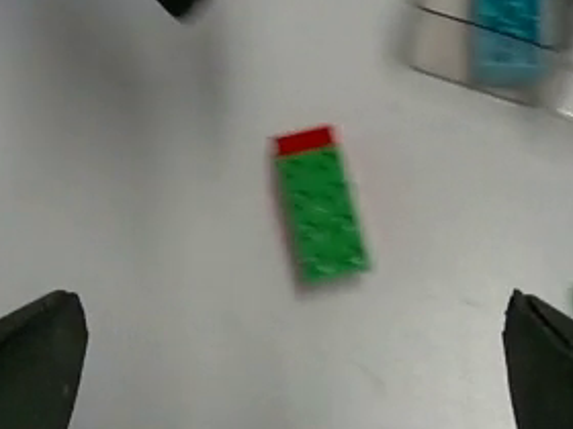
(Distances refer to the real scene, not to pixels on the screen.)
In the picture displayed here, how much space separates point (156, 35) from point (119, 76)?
0.031 m

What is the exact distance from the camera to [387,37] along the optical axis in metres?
0.440

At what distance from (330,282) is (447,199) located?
2.91 inches

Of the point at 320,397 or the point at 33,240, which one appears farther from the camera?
the point at 33,240

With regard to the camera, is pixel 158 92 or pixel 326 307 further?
pixel 158 92

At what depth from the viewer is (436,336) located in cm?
38.5

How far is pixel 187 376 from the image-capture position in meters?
0.388

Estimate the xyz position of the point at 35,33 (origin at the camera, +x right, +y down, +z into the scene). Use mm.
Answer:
(-140, -102, 457)

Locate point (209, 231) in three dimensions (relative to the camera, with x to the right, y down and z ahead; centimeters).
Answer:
(-3.9, 0.9, 41.1)

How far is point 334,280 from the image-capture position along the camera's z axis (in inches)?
15.66

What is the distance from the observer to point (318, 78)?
1.425 feet

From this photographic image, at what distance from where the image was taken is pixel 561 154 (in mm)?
409

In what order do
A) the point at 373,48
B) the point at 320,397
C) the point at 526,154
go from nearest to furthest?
the point at 320,397
the point at 526,154
the point at 373,48

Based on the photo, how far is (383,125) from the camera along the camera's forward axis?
423mm

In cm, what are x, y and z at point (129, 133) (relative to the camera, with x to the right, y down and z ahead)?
(-8.3, -4.3, 43.3)

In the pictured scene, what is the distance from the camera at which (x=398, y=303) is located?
1.284 feet

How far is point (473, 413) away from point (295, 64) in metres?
0.205

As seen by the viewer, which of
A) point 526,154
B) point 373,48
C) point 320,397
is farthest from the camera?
point 373,48

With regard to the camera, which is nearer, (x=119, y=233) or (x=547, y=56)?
(x=547, y=56)

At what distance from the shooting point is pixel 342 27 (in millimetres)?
444

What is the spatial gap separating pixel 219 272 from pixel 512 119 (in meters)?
0.172

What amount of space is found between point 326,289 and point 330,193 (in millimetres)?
49

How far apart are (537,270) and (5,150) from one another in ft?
0.933
